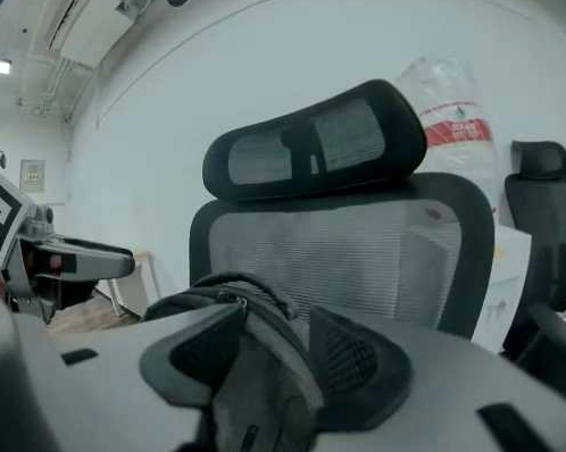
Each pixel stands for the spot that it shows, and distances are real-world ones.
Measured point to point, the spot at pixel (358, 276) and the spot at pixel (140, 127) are 139.0 centimeters apart.
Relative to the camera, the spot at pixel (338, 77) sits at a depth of 50.6 centimeters.
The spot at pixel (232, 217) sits 33.5 centimeters from the camera.
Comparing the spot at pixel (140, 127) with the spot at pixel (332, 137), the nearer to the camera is the spot at pixel (332, 137).
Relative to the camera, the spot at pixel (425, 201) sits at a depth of 18.3 centimeters.
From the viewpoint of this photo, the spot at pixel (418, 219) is 18.6 centimeters away.
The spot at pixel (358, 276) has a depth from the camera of 21.2 centimeters.
